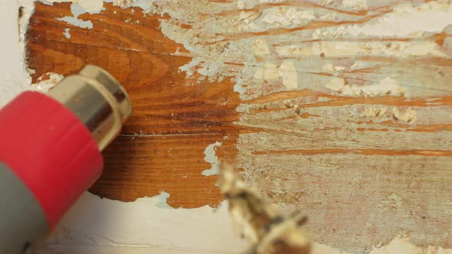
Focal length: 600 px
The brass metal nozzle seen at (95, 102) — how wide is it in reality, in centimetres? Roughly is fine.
Around 4 cm across.
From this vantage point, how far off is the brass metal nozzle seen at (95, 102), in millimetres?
284 mm or so.
